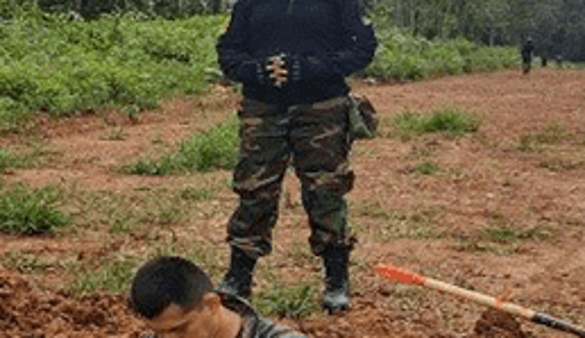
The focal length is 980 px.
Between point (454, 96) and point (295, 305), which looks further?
point (454, 96)

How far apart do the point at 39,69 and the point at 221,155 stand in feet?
16.3

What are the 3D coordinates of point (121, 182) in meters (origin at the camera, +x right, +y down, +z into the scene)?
(-1.56, 0.12, 8.82)

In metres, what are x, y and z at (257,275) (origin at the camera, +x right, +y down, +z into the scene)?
(-0.21, 0.64, 5.85)

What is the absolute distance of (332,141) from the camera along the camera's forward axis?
4.91 m

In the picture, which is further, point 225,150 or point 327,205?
point 225,150

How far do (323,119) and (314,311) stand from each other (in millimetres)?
993

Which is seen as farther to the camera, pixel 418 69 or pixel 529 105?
pixel 418 69

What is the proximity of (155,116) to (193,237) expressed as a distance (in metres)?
7.17

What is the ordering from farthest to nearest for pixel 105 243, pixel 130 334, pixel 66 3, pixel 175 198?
pixel 66 3, pixel 175 198, pixel 105 243, pixel 130 334

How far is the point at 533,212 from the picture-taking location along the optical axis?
8.23 metres

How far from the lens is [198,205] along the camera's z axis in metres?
7.84

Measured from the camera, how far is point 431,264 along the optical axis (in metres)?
6.39

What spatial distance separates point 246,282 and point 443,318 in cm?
103

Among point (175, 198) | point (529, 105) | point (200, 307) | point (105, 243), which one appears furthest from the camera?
point (529, 105)

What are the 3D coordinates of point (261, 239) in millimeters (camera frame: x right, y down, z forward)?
(-161, 359, 5023)

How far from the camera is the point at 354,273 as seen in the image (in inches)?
236

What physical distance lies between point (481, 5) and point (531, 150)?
4042cm

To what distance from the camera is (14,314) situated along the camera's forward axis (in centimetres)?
424

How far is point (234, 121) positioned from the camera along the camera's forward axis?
41.2ft

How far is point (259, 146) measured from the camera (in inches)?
194

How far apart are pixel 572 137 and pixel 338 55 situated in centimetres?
893

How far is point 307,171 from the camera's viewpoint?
494 centimetres
